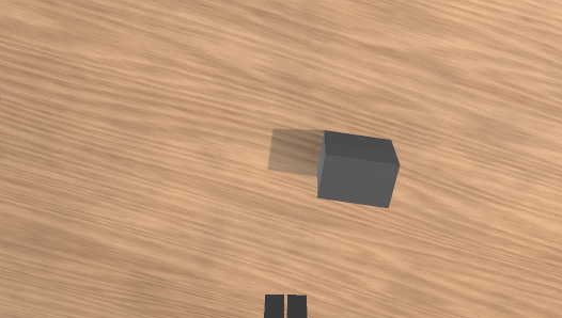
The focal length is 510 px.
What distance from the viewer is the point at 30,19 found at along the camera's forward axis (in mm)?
292

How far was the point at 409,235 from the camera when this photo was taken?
1.096 ft

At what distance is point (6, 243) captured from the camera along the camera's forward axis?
358 millimetres

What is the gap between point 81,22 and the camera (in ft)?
0.953

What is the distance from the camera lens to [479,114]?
29.8cm

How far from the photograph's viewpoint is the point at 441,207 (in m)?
0.324

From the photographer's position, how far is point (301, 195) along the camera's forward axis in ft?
1.073

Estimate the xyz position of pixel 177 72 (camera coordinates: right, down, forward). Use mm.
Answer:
(-60, -50, 299)

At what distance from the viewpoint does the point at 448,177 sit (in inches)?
12.41

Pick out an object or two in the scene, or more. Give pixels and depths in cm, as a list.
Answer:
- block (357,169): 27.7 cm
